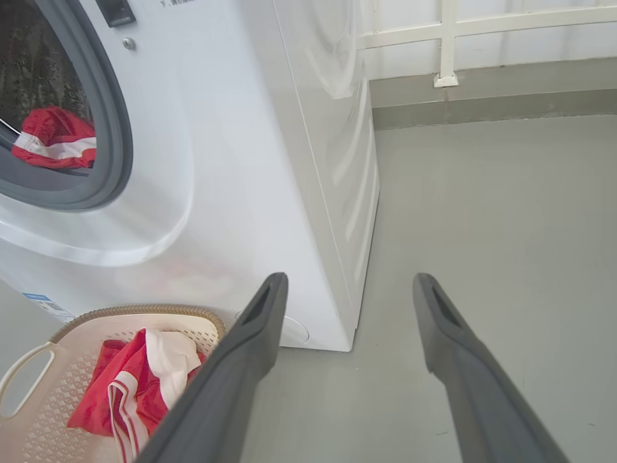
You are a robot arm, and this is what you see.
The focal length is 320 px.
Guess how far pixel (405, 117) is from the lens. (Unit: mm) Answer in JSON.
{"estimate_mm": 900}
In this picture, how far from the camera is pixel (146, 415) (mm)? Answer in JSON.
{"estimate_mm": 415}
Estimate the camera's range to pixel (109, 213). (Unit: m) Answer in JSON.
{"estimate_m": 0.374}
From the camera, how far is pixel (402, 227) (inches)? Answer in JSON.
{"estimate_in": 24.6}
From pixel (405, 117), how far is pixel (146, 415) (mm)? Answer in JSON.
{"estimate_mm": 890}
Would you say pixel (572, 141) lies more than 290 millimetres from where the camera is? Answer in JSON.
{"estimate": true}
